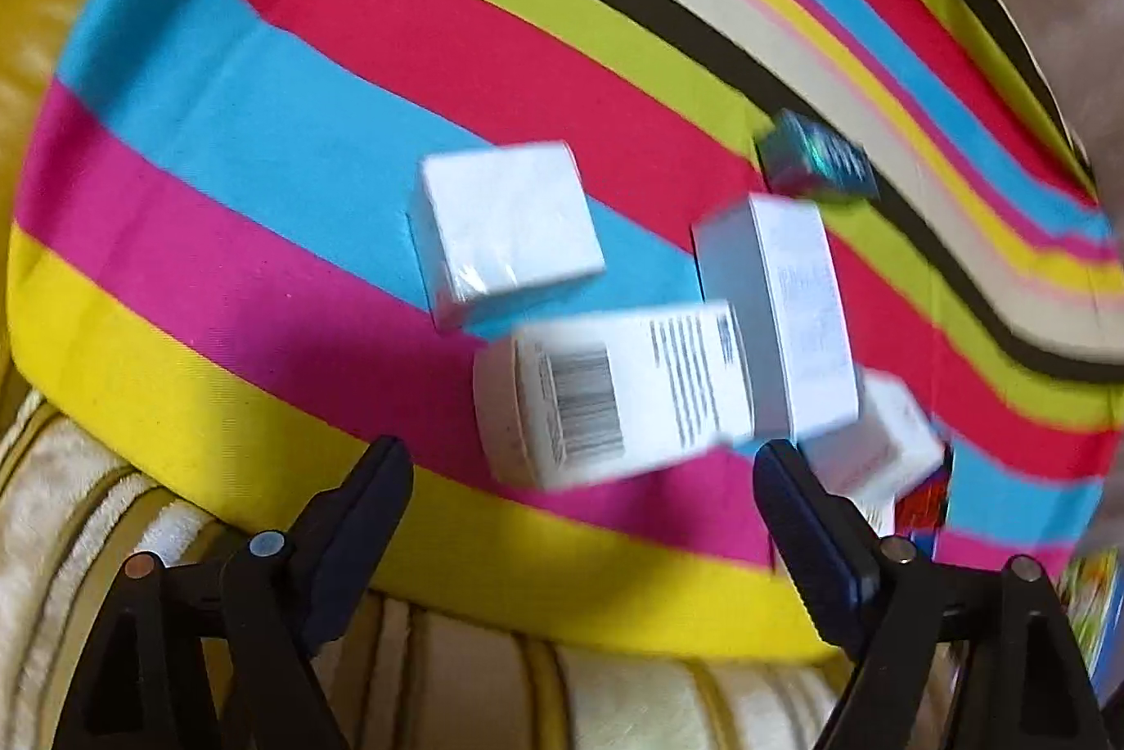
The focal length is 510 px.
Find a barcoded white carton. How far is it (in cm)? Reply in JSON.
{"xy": [595, 396], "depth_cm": 11.9}
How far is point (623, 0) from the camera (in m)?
0.221
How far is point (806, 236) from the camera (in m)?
0.173
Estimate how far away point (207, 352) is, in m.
0.114
